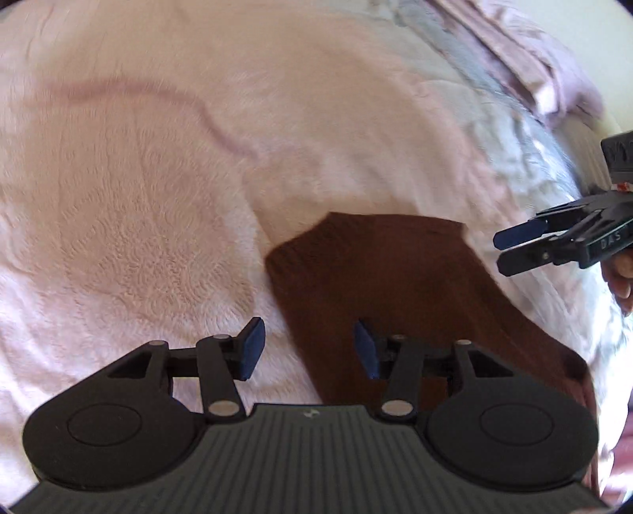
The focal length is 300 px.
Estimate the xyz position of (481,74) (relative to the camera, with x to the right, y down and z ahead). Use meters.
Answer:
(0.424, -0.454, 0.546)

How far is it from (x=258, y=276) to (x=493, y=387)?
0.505 ft

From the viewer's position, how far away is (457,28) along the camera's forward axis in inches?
23.98

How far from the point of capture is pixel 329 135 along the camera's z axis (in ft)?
0.869

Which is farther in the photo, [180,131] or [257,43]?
[257,43]

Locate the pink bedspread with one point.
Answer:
(138, 221)

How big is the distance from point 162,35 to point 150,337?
1.251 feet

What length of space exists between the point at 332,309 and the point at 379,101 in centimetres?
26.8

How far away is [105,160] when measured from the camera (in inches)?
7.28

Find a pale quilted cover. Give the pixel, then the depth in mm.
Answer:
[526,130], 477 mm

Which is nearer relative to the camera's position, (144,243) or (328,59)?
(144,243)

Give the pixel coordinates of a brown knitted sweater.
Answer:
(395, 284)

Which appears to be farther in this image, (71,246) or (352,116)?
(352,116)

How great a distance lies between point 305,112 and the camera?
10.66 inches

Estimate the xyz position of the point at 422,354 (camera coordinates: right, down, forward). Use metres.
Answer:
(0.035, 0.031, 0.085)

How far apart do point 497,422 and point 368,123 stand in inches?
11.97

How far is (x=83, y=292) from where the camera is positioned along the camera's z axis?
0.474 ft

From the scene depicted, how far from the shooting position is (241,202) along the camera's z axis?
0.209 m

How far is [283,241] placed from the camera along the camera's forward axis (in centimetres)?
20.6

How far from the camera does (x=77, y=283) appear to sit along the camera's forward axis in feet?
0.475
